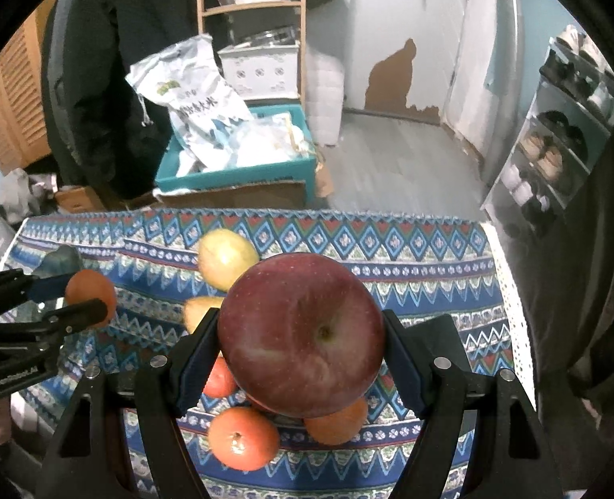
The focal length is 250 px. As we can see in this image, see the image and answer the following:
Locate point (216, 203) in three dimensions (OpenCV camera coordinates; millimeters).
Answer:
(-200, -102, 517)

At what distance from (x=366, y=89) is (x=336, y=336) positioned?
1618 mm

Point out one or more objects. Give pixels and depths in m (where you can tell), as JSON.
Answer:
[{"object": "large red apple", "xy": [302, 335], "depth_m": 0.080}, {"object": "cloth", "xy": [287, 462]}, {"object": "printed white sack", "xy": [198, 98], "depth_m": 0.467}, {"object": "teal box", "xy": [238, 178], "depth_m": 0.474}]

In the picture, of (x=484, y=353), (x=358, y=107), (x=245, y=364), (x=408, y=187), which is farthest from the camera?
(x=358, y=107)

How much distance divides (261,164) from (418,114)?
1.469m

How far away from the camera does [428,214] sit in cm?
89.4

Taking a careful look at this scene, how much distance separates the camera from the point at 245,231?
33.6cm

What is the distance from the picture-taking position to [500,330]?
24.3 centimetres

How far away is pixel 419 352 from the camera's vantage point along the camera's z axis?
0.077 meters

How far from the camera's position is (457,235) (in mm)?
330

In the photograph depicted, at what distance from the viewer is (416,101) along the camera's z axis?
1.308 meters

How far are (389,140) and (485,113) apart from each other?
67.6 centimetres

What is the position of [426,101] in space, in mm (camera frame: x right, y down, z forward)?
(807, -990, 1296)

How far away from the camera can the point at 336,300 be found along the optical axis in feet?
0.293

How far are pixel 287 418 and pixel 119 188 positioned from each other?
0.952m

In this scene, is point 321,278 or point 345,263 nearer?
point 321,278

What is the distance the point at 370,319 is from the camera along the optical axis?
3.60 inches

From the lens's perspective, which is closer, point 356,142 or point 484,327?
point 484,327
